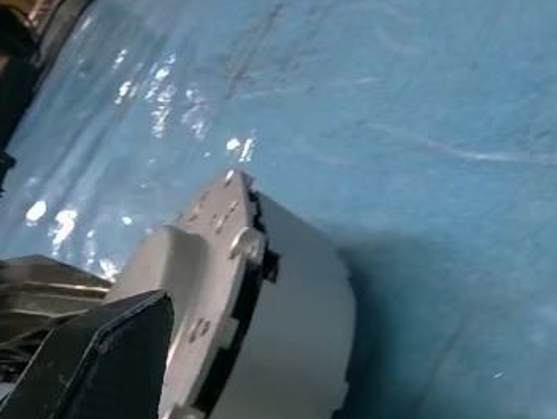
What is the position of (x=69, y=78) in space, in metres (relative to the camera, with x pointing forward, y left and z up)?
(0.705, 0.226, 0.141)

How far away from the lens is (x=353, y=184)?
0.644 feet

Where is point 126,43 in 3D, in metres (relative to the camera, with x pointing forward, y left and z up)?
(0.566, 0.132, 0.143)

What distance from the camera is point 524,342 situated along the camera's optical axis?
0.12 meters

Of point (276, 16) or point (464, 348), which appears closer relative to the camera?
point (464, 348)

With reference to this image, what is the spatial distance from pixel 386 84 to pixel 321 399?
0.387 ft

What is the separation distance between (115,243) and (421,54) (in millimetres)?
197

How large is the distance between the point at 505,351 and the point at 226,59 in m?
0.26

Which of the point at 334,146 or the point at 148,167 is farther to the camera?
the point at 148,167

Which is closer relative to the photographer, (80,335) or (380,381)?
(80,335)

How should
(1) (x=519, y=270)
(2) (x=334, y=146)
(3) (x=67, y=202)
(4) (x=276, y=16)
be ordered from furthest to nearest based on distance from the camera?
(3) (x=67, y=202), (4) (x=276, y=16), (2) (x=334, y=146), (1) (x=519, y=270)

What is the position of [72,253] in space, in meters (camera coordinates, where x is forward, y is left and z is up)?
(0.383, 0.123, -0.027)

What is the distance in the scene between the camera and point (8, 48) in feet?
3.53

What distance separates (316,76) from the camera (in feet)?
0.82

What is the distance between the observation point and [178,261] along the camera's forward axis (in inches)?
5.10

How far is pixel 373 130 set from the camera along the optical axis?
0.20 metres

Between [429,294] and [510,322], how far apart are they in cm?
2.5

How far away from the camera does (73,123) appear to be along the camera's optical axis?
0.57m

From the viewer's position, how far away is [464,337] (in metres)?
0.13

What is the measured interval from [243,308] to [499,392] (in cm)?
5.4

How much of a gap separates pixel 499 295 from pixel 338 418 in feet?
0.16

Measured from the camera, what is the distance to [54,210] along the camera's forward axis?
471 mm

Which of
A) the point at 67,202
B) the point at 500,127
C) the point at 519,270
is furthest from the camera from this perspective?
the point at 67,202
